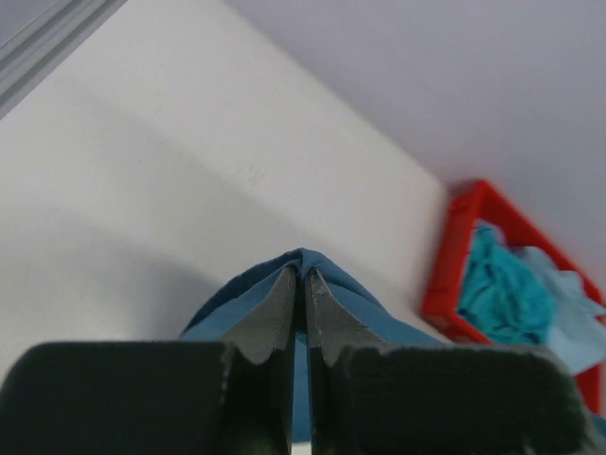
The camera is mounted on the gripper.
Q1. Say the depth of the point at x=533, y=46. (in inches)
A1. 18.5

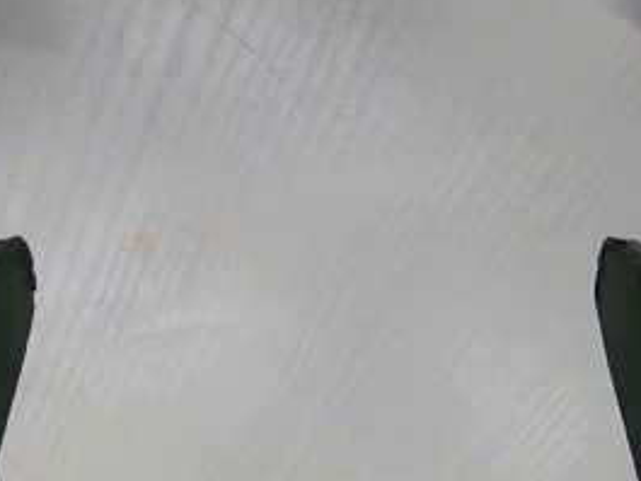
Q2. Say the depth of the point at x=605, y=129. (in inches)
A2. 8.2

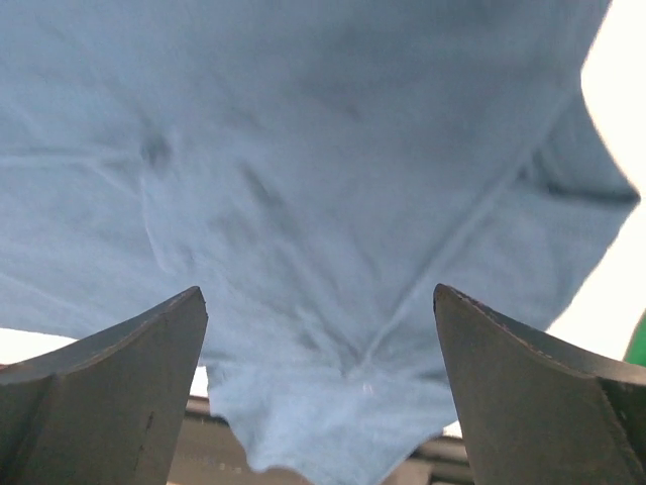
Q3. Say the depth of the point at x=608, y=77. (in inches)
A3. 6.2

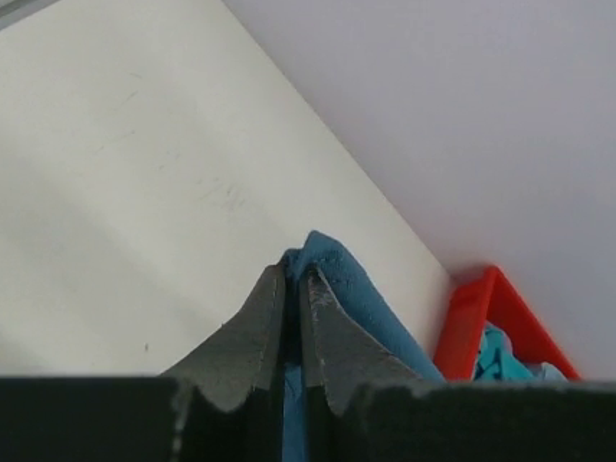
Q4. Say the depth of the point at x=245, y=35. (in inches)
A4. 29.4

